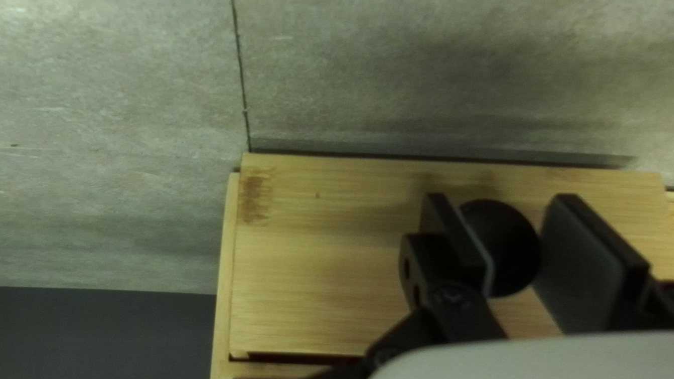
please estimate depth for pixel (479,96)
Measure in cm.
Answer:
17.7 centimetres.
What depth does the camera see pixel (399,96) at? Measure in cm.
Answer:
Looks like 17.5 centimetres.
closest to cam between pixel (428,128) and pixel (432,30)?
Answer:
That would be pixel (432,30).
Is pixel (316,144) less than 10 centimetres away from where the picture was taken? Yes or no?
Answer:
no
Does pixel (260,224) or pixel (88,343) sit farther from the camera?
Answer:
Pixel (88,343), it's more distant.
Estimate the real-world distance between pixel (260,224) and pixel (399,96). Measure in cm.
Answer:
About 6.3 centimetres.
